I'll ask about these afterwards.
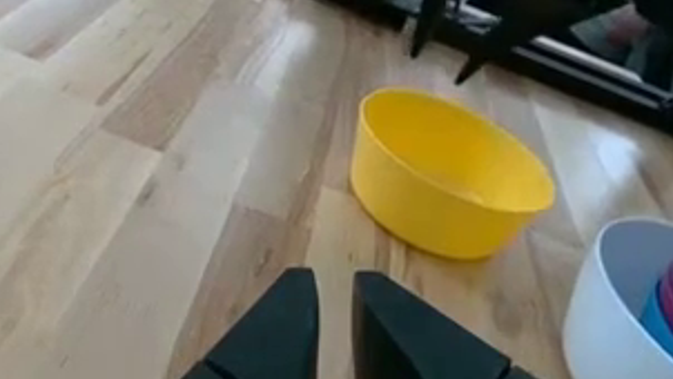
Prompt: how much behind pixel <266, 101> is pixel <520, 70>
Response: ~318mm

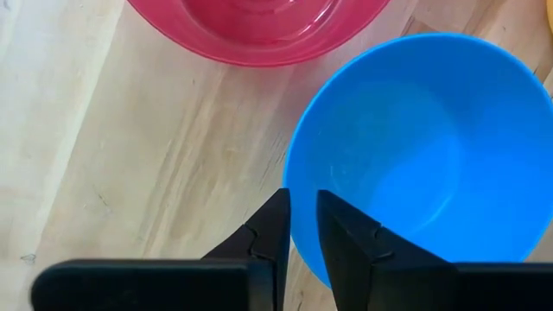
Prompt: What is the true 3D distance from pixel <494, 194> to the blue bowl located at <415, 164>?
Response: ~40mm

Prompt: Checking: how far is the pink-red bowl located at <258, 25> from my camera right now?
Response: ~149mm

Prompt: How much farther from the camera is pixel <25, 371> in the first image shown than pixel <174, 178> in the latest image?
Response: 79mm

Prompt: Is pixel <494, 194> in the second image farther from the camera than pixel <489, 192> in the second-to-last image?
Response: No

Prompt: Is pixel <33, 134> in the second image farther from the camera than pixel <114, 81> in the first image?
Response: No

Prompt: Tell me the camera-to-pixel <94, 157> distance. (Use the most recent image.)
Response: ~153mm

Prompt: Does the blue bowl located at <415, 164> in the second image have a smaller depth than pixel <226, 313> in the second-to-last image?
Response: Yes

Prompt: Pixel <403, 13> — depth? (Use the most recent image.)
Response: ~156mm

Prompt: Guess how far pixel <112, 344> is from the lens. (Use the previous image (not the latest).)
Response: ~262mm

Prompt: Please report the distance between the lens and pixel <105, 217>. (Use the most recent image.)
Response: ~158mm

